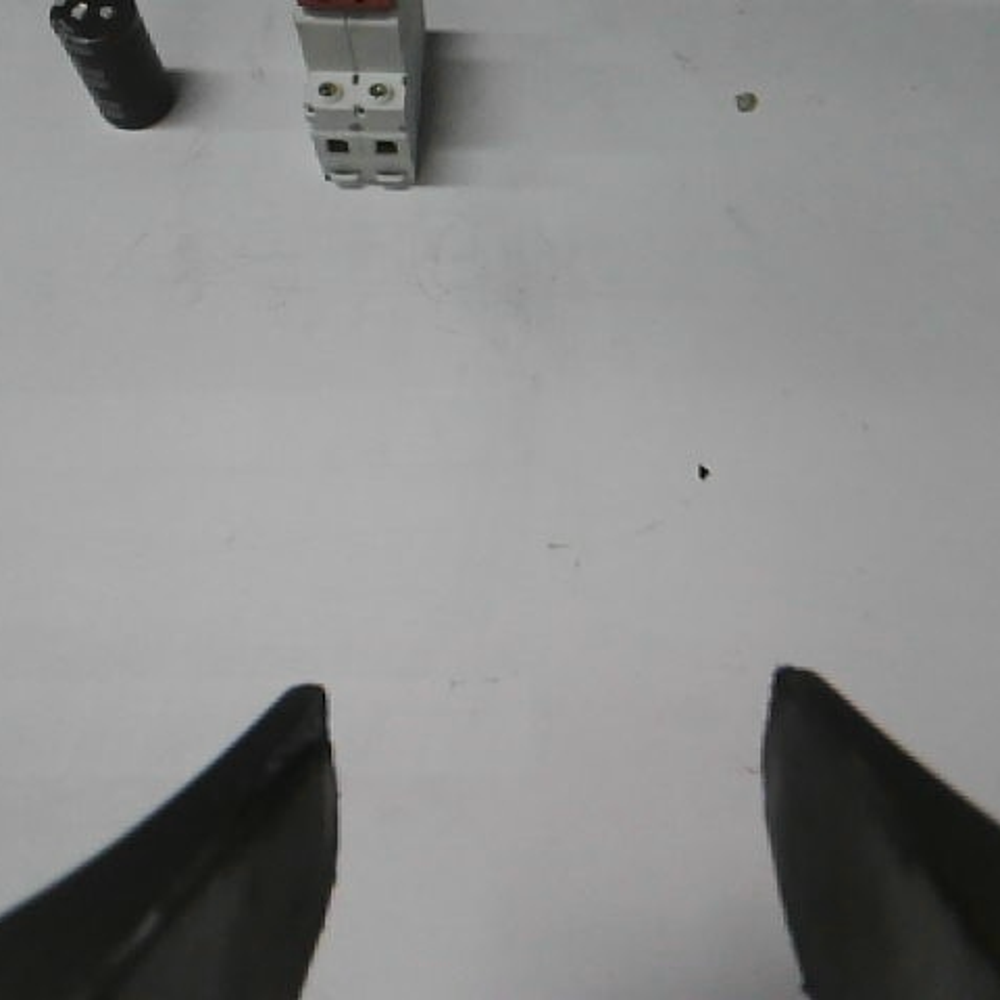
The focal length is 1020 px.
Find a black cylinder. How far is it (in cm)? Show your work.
Position in the image: (105, 36)
Endpoints: (80, 73), (150, 41)
Span in the image = √((150 − 80)² + (73 − 41)²) = 77 px
Physical span ≈ 2.8 cm
Distance = focal length × physical span / span in the image = 1020 × 2.8 / 77 = 37.1 cm
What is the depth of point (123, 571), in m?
0.34
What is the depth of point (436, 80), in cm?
41.9
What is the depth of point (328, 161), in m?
0.38
